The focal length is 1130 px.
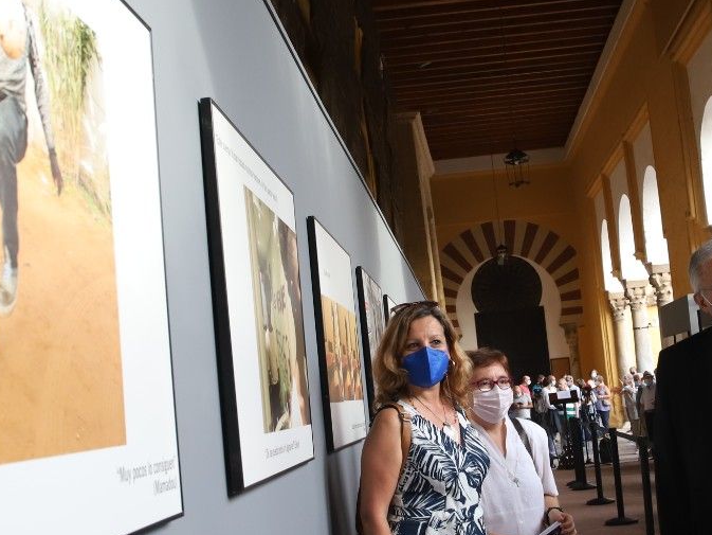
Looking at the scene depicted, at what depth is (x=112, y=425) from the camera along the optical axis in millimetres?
1316

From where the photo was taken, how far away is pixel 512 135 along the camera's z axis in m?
21.9

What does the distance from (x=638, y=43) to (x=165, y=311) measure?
13.8 meters

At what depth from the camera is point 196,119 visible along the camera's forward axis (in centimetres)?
205

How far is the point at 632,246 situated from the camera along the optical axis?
18.7m

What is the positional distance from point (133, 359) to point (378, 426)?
5.58 ft

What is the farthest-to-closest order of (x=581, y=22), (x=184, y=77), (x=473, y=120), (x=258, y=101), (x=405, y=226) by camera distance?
(x=473, y=120) > (x=581, y=22) > (x=405, y=226) > (x=258, y=101) > (x=184, y=77)

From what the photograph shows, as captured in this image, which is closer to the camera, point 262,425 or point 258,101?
point 262,425

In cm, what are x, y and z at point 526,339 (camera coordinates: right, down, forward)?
(383, 161, 2503)

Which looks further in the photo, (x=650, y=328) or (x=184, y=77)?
(x=650, y=328)

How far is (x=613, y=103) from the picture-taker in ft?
56.5

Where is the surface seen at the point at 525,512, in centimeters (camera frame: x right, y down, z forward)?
(56, 81, 370)

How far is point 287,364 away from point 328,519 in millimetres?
718

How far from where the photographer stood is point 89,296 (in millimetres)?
1289

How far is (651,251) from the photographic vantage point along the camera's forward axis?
54.9 ft

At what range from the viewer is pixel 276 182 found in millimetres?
2816

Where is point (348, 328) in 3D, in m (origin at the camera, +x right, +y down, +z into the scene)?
(-0.02, 0.23, 4.17)

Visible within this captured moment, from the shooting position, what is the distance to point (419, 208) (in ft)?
48.9

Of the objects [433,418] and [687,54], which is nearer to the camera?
[433,418]

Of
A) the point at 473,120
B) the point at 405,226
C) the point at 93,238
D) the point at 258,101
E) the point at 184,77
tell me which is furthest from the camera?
the point at 473,120

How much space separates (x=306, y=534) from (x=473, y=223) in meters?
21.3

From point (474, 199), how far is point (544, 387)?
7161 millimetres

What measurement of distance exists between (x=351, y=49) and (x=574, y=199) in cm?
1621
